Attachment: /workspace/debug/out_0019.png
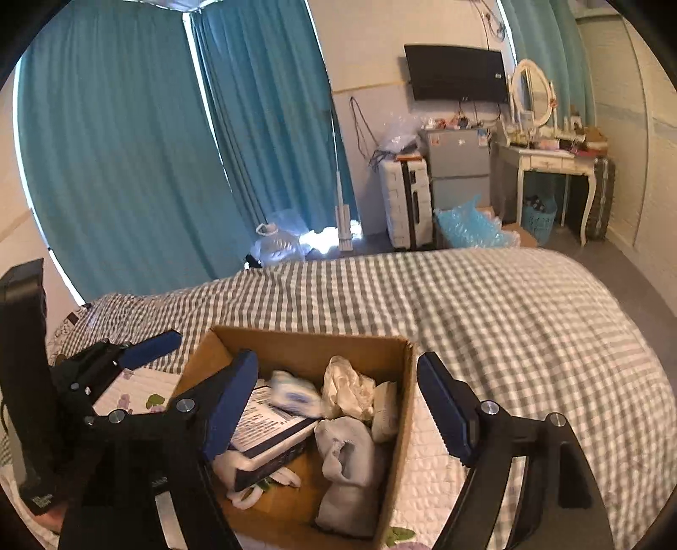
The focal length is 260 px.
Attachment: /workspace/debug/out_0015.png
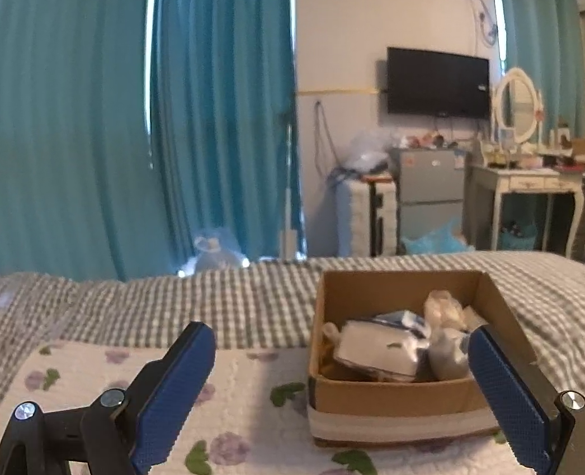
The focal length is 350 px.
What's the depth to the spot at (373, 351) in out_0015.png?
The spot at (373, 351) in out_0015.png appears at a camera distance of 11.9 in.
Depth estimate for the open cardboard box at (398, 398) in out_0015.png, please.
The open cardboard box at (398, 398) in out_0015.png lies at roughly 10.0 in from the camera.
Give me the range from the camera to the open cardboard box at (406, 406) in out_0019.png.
The distance between the lens and the open cardboard box at (406, 406) in out_0019.png is 6.7 in.
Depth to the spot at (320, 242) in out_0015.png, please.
The distance from the camera to the spot at (320, 242) in out_0015.png is 89.0 in.
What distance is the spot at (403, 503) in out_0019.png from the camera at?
Judging by eye, the spot at (403, 503) in out_0019.png is 7.2 in from the camera.
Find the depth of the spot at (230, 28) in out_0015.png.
Looking through the camera, the spot at (230, 28) in out_0015.png is about 74.6 in away.
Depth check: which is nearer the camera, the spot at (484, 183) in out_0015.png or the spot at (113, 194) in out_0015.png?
Comparing how far the spot at (484, 183) in out_0015.png and the spot at (113, 194) in out_0015.png are from the camera, the nearer is the spot at (113, 194) in out_0015.png.
